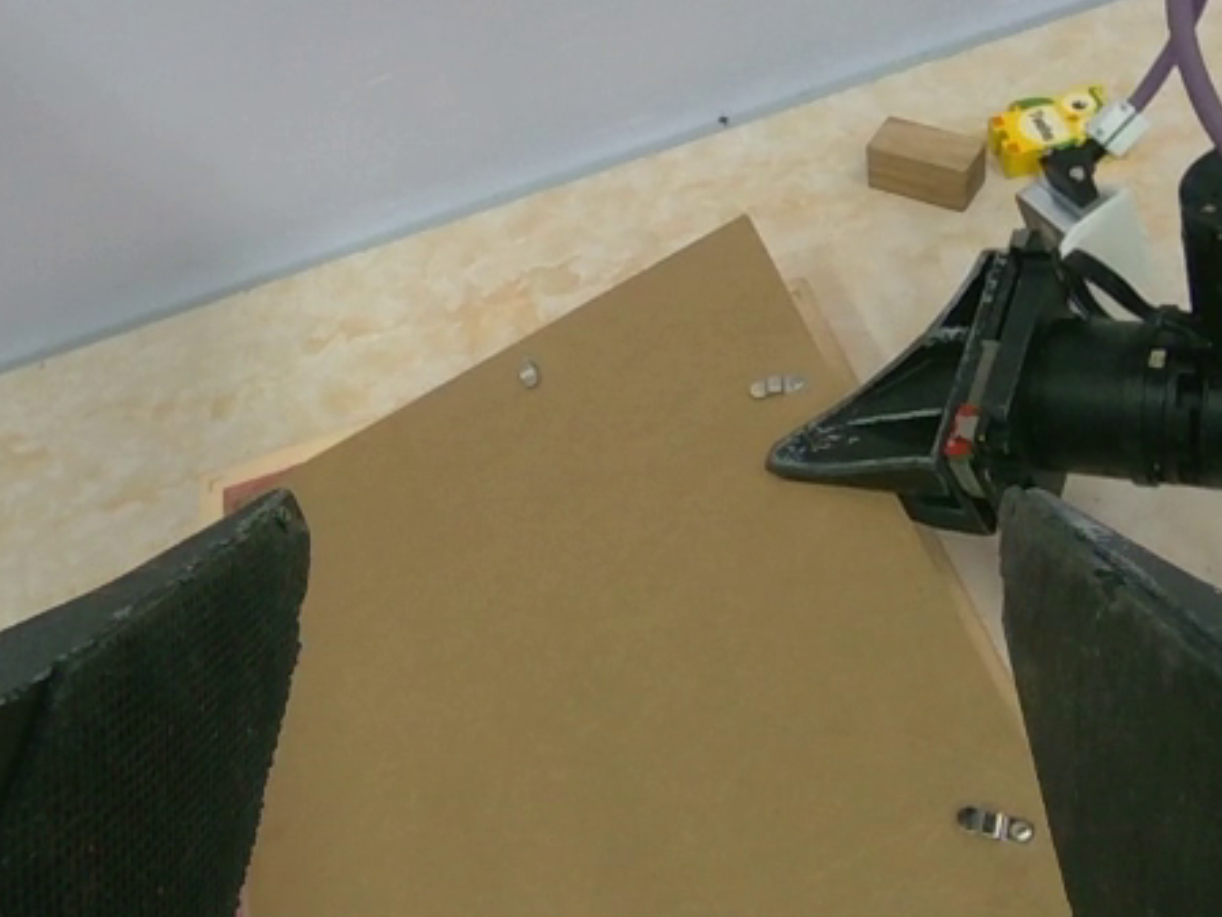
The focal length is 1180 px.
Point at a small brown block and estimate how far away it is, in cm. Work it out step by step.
Pixel: (926, 164)
Edge pixels: (870, 150), (981, 176)
Size in pixels = sqrt((981 - 870)^2 + (176 - 150)^2) = 114 px
Real size: about 6.3 cm
Distance from the camera = focal length * real size / size in pixels = 1180 * 6.3 / 114 = 65.2 cm
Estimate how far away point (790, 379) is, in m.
0.470
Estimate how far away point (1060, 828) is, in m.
0.125
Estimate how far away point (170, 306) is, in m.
0.736
